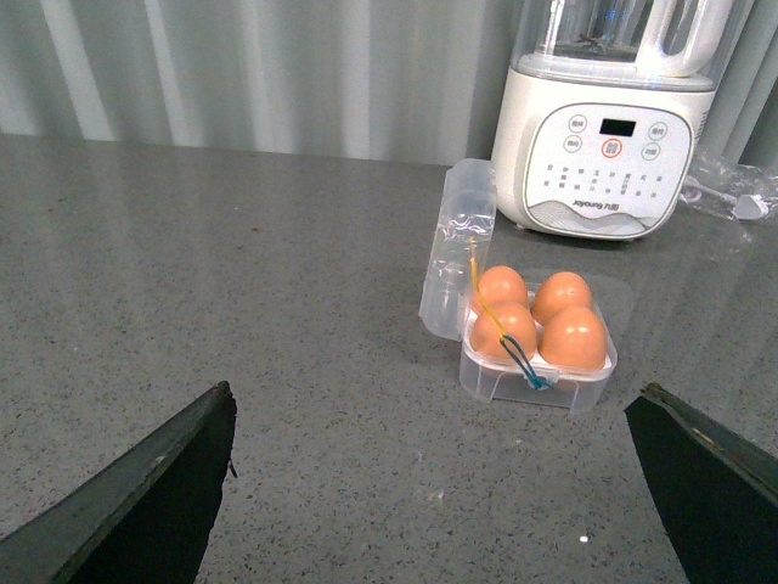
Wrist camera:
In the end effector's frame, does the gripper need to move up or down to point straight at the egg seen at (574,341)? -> Down
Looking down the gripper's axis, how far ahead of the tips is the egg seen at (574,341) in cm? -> 17.4cm
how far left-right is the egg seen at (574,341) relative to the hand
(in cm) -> Right: 10.9cm
